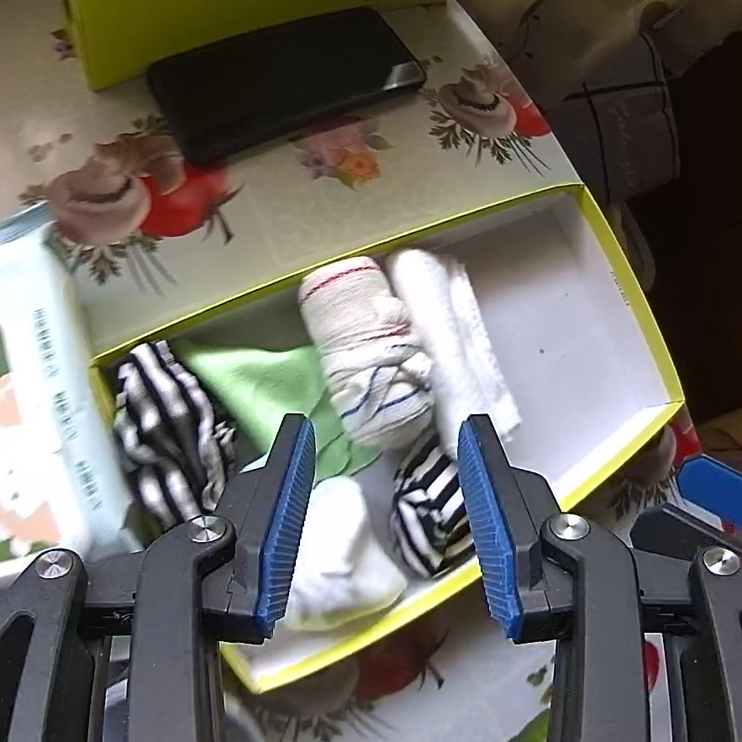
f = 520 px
Which side should I shove the black phone from, right or left, so it slides out of the frame across the more distant side edge?
Left
Drawing a vertical divider line midway between the black phone and the white sock at 377,370, which side of it is the white sock at 377,370 on, left or right?
Right
Suppose I mirror this picture across its horizontal axis. Would the shallow yellow-rimmed box at 578,343 then appear on the right or left?
Right
A curtain is lowered over the photo from its top edge. Which of the black phone or the white sock at 377,370 gets covered first?
The black phone
A caption banner slides in from one edge of the photo. From which edge, top or bottom, must it come to cover the white sock at 377,370 before the black phone?
Bottom
